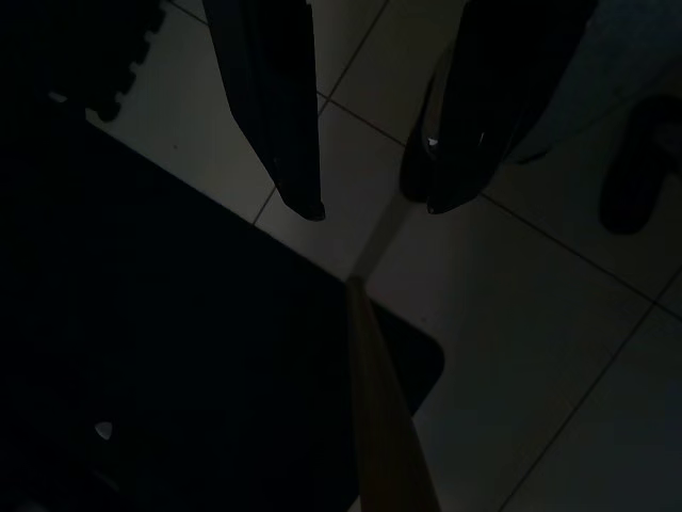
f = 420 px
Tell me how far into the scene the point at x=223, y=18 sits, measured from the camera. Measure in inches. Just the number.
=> 2.5
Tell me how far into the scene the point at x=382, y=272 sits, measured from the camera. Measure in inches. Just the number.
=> 27.1
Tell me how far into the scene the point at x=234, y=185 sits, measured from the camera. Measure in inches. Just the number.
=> 27.4
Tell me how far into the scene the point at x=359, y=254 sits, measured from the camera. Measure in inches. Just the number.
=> 27.2
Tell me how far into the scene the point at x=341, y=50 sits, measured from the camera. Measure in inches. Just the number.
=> 26.0
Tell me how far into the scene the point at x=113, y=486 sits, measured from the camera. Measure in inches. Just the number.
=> 32.6
